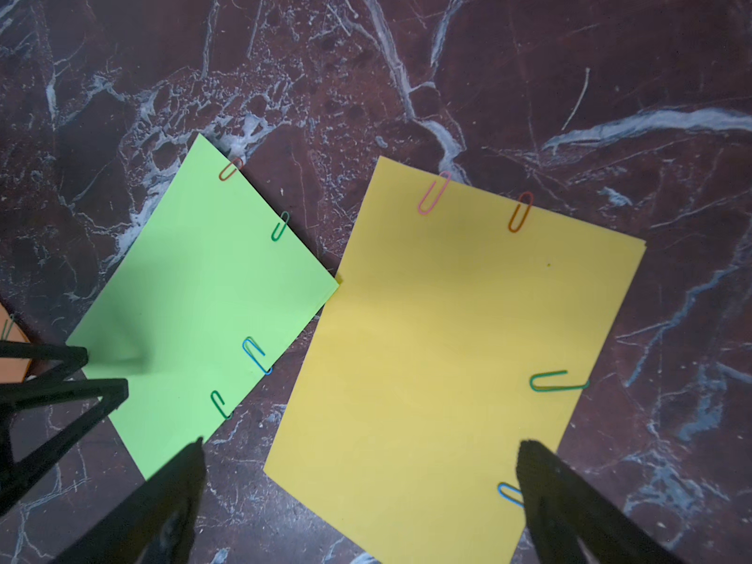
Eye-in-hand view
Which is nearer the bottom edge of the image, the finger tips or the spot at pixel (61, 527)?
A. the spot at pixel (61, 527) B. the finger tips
A. the spot at pixel (61, 527)
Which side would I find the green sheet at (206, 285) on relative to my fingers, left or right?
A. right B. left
B. left
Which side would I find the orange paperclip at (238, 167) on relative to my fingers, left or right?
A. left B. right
A. left
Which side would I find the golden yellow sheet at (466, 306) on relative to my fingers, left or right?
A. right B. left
A. right
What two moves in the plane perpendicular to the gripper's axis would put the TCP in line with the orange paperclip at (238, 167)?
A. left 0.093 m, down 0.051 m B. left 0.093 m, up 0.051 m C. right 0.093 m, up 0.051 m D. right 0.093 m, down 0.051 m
B. left 0.093 m, up 0.051 m
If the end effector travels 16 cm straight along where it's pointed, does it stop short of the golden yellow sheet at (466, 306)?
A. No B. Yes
A. No
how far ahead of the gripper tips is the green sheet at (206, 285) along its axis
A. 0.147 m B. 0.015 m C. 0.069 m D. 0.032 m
A. 0.147 m
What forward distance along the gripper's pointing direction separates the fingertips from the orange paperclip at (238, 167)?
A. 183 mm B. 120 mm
A. 183 mm
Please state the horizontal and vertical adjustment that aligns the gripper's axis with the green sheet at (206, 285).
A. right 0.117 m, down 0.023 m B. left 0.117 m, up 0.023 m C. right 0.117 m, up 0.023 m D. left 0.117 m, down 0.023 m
D. left 0.117 m, down 0.023 m
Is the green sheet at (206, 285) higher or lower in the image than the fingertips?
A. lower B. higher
B. higher
